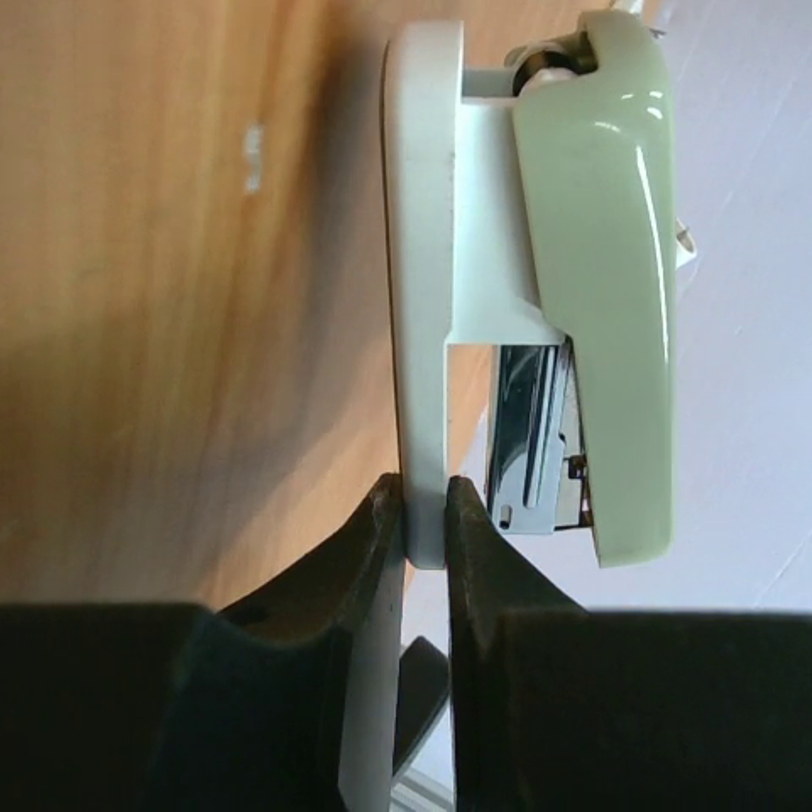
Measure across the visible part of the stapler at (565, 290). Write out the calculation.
True size ≈ 4.3 cm
Endpoints: (391, 300), (673, 284)
Apparent size = √((673 - 391)² + (300 - 284)²) = 282 px
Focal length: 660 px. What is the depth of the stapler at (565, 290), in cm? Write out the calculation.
Distance from the camera = focal length · true size / apparent size = 660 · 4.3 / 282 = 10.1 cm
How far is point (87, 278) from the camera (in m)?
0.067
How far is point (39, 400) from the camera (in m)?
0.069
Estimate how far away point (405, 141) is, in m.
0.088
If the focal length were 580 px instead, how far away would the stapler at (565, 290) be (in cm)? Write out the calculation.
Distance from the camera = focal length · true size / apparent size = 580 · 4.3 / 282 = 8.8 cm
